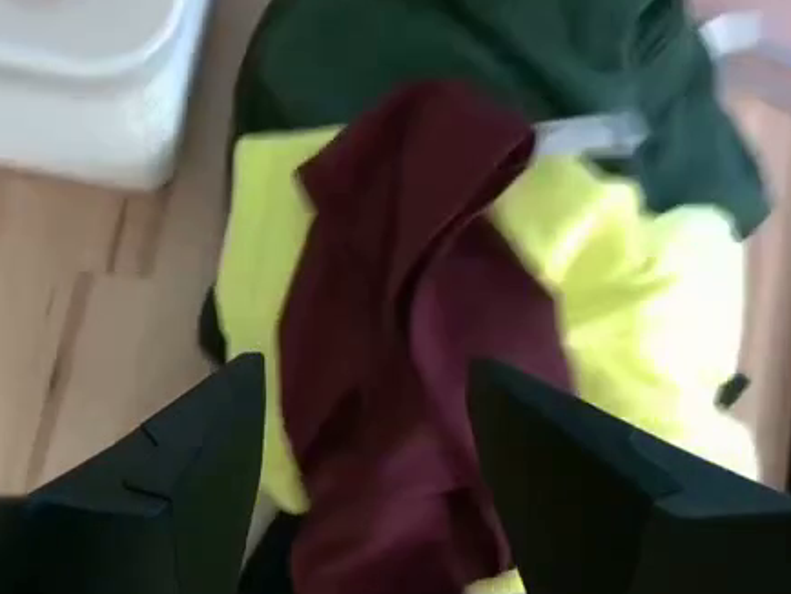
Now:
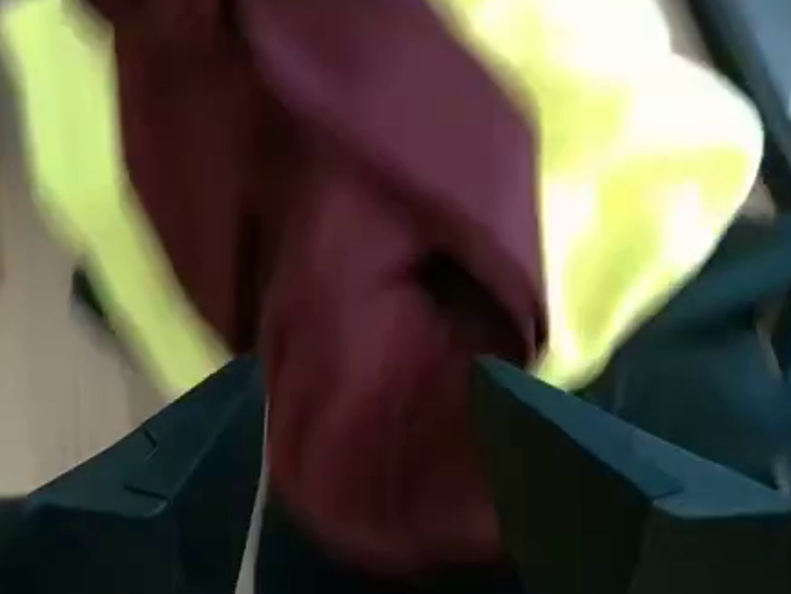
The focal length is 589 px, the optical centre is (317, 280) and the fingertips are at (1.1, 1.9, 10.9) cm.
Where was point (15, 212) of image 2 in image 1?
[177, 224]
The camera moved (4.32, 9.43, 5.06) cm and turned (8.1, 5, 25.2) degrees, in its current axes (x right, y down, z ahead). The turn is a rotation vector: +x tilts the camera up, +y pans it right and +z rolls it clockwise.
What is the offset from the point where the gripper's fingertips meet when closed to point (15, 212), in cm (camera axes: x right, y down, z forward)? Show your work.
Match in image 1: (177, 224)
Lens distortion: small
With the camera's turn undone = (177, 224) rotated by (-8.1, -5, -25.2) degrees = (130, 383)
Parallax in y = 383 - 212 = 171 px
Pixels from centre = 383 - 280 = 103 px
Depth = (focal length * move down - pixels from centre * move ahead) / parallax = (589 * 9.43 - 103 * 5.06) / 171 = (5554.27 - 521.18) / 171 = 5033.09 / 171 = 29.4 cm
Right of the camera = (x - centre x) * depth / focal length = (15 - 317) * 29.4 / 589 = -15.1 cm
Down from the camera = (y - centre y) * depth / focal length = (212 - 280) * 29.4 / 589 = -3.4 cm
From the fingertips = (right, down, depth) - fingertips = (-15.1, -3.4, 29.4) - (1.1, 1.9, 10.9) = (-16.2, -5.3, 18.5) cm
Between the fingers? no
